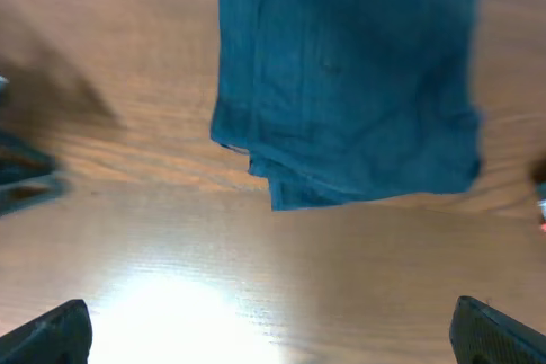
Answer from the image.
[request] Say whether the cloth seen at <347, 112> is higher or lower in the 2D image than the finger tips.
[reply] higher
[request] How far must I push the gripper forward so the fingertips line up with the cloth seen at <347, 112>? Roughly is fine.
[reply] 30 cm
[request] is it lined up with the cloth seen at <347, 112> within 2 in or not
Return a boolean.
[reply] false
